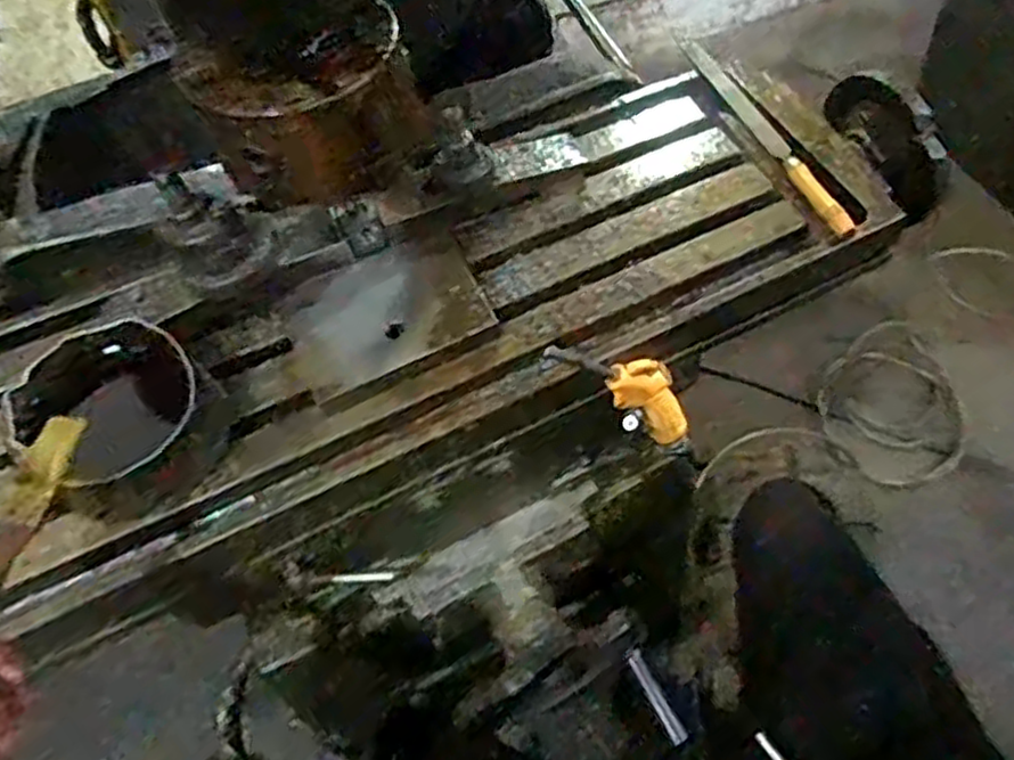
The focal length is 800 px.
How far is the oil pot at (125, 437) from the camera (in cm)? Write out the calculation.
Endpoints: (46, 352), (187, 493)
True size ≈ 12.4 cm
Apparent size = sqrt((187 - 46)^2 + (493 - 352)^2) = 199 px
Depth = focal length * true size / apparent size = 800 * 12.4 / 199 = 49.8 cm
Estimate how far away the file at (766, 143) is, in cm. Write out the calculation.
Endpoints: (684, 40), (850, 237)
True size ≈ 22.0 cm
Apparent size = sqrt((850 - 684)^2 + (237 - 40)^2) = 258 px
Depth = focal length * true size / apparent size = 800 * 22.0 / 258 = 68.2 cm
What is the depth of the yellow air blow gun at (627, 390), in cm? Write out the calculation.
Endpoints: (568, 348), (684, 453)
True size ≈ 11.7 cm
Apparent size = sqrt((684 - 568)^2 + (453 - 348)^2) = 156 px
Depth = focal length * true size / apparent size = 800 * 11.7 / 156 = 60.0 cm
